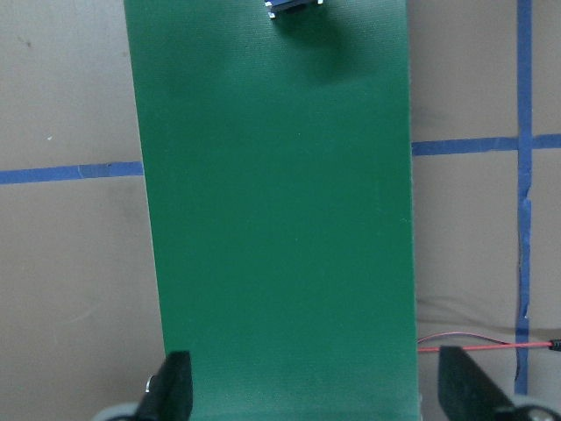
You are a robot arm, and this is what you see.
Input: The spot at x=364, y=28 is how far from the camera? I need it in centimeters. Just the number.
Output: 21.3
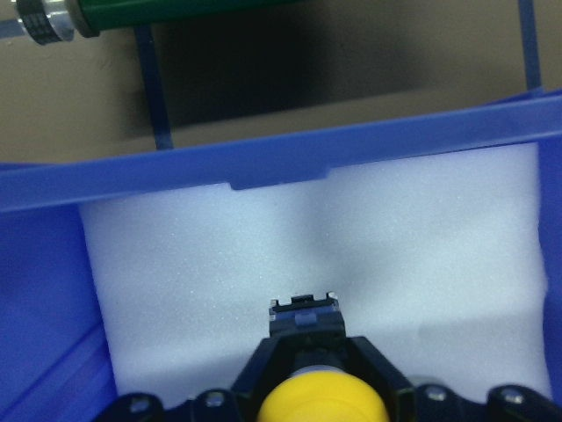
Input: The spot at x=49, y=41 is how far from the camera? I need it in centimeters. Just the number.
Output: 18.8
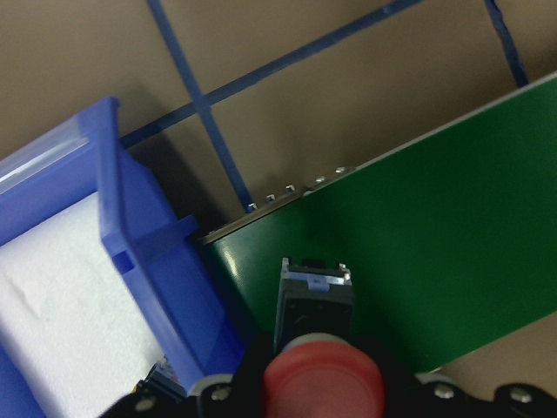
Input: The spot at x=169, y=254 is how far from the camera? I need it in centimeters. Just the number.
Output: 24.9
